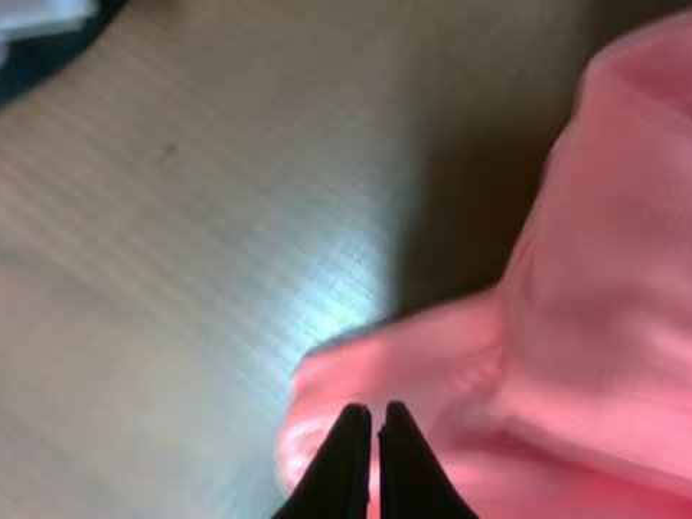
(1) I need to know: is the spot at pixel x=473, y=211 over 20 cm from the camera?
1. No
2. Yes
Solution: 1.
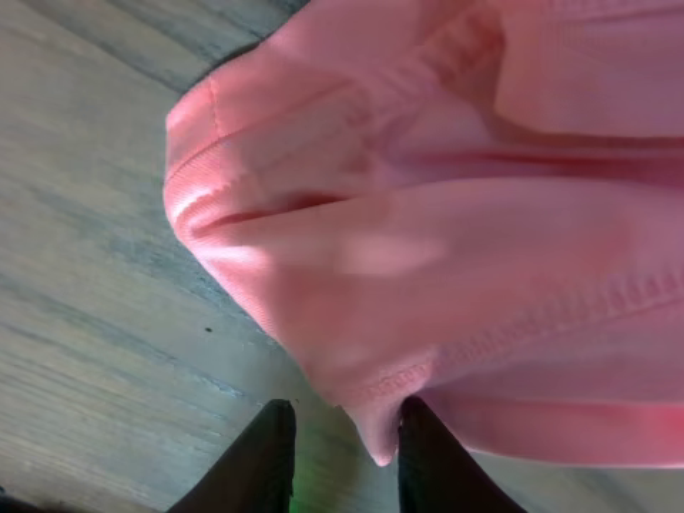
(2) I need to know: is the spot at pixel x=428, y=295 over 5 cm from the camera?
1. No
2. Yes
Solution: 2.
